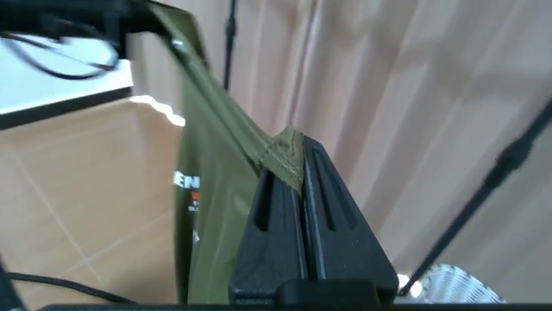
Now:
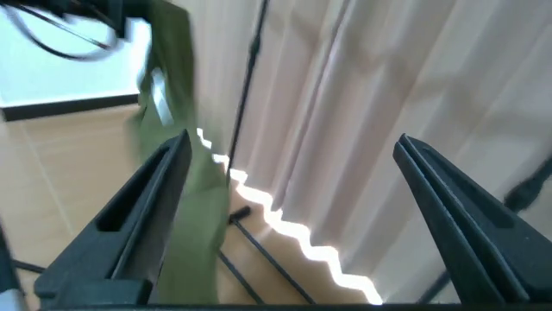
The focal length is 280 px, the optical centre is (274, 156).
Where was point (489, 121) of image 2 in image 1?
[476, 82]
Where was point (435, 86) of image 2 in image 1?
[420, 52]
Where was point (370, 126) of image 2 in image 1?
[358, 99]
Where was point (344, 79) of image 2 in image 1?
[327, 52]
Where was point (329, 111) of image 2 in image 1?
[316, 88]
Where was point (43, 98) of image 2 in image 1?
[19, 103]
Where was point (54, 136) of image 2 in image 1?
[38, 142]
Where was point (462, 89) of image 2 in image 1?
[448, 52]
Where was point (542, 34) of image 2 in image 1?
out of view
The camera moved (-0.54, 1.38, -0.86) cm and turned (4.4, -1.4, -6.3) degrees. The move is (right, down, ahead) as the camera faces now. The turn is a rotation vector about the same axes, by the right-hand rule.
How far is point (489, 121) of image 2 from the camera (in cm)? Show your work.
Match in image 1: (476, 82)
Lens distortion: small
Corrected for the turn = (476, 82) rotated by (-4.4, 1.4, 6.3) degrees = (489, 126)
Parallax in y = 126 − 121 = 5 px, too small to triangulate
Estimated depth ≈ 68.5 cm
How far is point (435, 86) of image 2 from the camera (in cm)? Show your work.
Match in image 1: (420, 52)
Lens distortion: small
Corrected for the turn = (420, 52) rotated by (-4.4, 1.4, 6.3) degrees = (435, 91)
Parallax in y = 91 − 86 = 5 px, too small to triangulate
Estimated depth ≈ 73.7 cm
